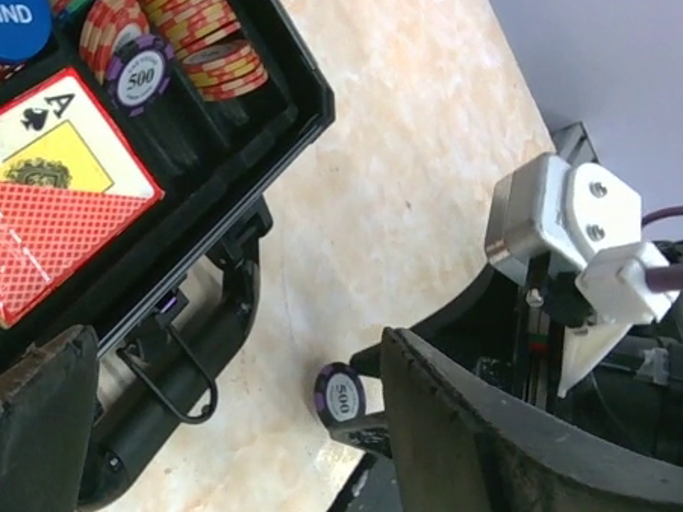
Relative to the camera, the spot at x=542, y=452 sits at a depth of 8 centimeters.
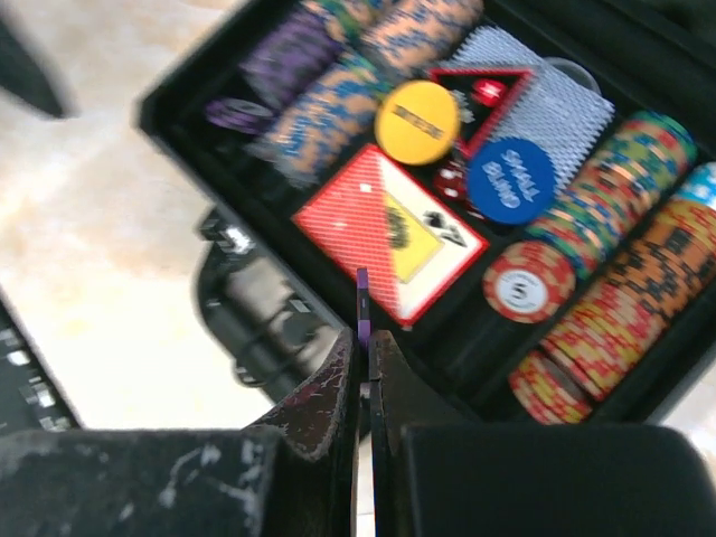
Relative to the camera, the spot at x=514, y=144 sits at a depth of 26 centimeters.
